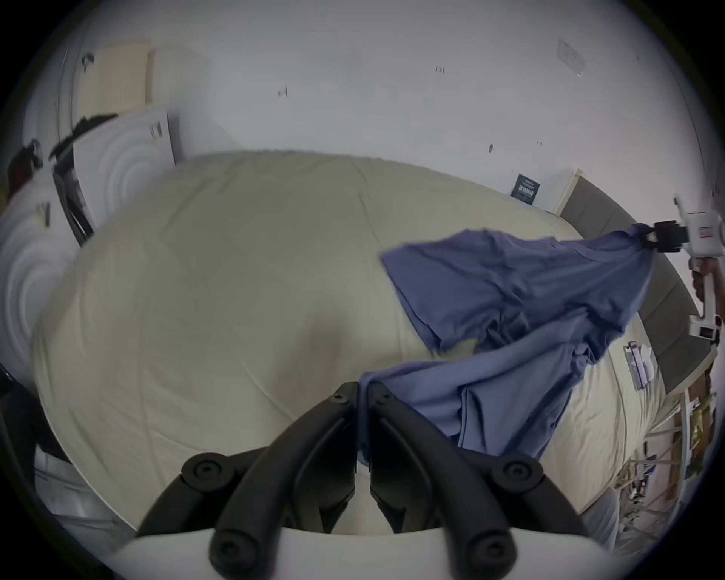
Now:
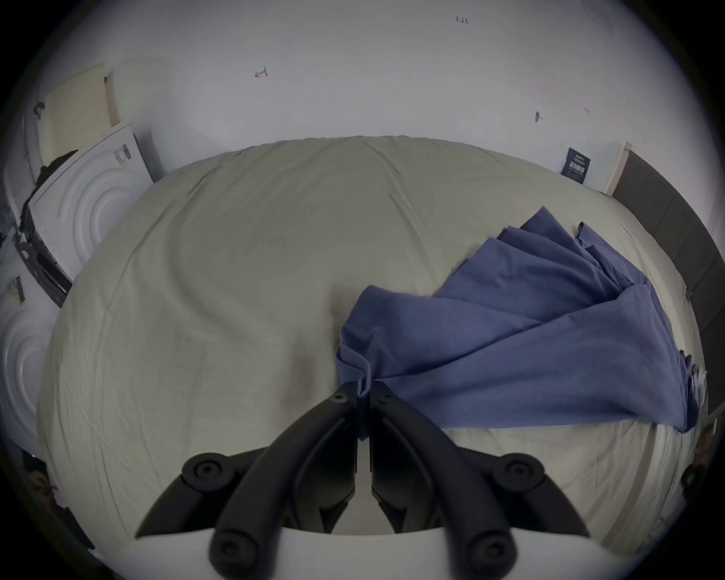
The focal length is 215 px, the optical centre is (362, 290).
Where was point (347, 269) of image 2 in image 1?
[331, 218]
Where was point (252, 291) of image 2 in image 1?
[285, 222]
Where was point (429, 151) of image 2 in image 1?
[393, 170]
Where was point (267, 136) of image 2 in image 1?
[277, 144]
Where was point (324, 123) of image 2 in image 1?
[323, 141]
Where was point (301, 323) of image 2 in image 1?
[309, 233]
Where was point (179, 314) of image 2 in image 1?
[239, 229]
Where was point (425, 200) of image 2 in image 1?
[378, 197]
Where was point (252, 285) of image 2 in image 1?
[285, 220]
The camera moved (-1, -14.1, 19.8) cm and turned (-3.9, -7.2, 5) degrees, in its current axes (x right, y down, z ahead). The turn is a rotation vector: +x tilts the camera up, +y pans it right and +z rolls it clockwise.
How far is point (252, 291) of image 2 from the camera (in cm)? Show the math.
In image 1: (285, 222)
Lens distortion: too large to triangulate
Estimated depth ≈ 17.7 cm
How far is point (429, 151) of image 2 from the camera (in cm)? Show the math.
In image 1: (393, 170)
Lens distortion: too large to triangulate
Estimated depth ≈ 42.8 cm
